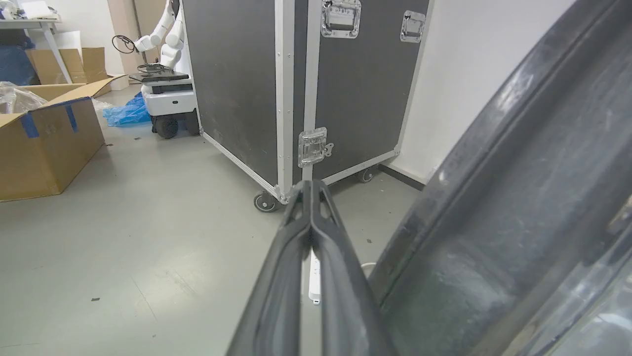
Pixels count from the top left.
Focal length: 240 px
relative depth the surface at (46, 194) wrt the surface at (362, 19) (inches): 14
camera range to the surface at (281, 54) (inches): 24
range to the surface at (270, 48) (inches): 26
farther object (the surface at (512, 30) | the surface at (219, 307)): surface at (512, 30)
